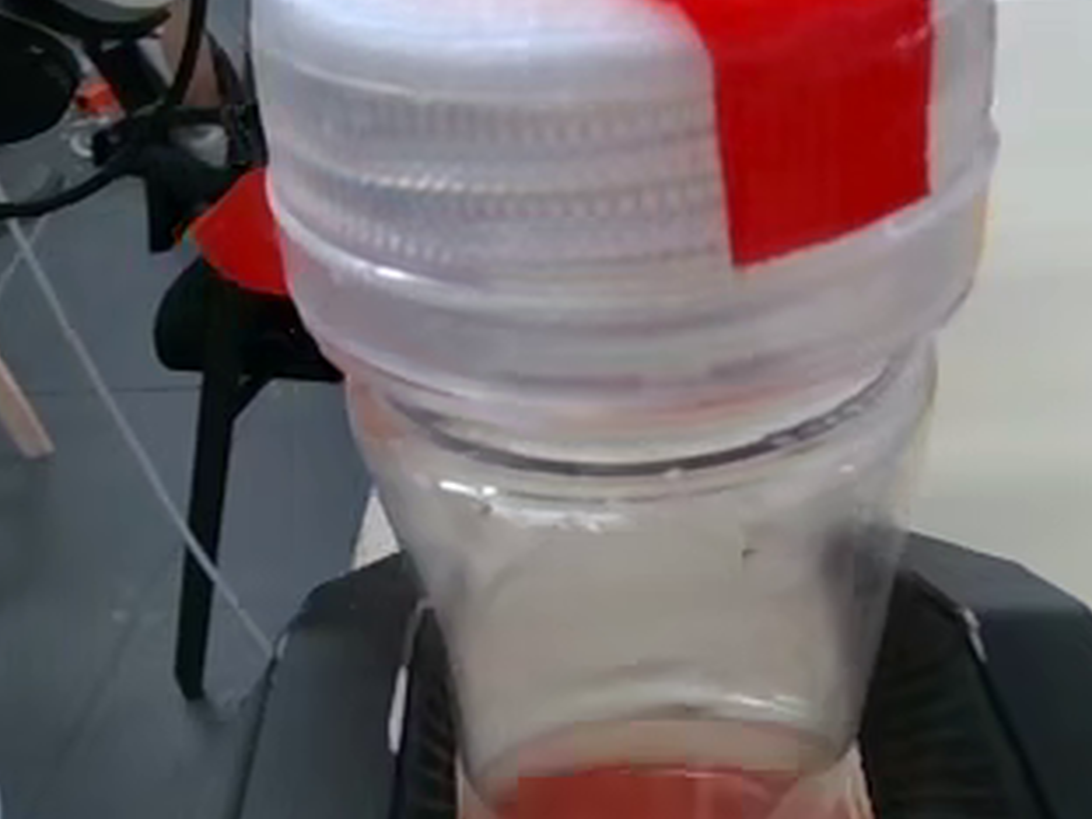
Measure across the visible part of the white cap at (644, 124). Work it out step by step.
Physical size: about 3.3 cm
Edge pixels: (276, 162), (989, 89)
Size in pixels = sqrt((989 - 276)^2 + (162 - 89)^2) = 717 px
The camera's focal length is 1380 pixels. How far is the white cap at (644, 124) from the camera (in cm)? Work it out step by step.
Depth = focal length * physical size / size in pixels = 1380 * 3.3 / 717 = 6.4 cm
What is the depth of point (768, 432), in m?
0.067
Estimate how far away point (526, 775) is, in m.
0.088
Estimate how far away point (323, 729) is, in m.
0.070
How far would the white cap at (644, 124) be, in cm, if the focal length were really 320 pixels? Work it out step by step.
Depth = focal length * physical size / size in pixels = 320 * 3.3 / 717 = 1.5 cm
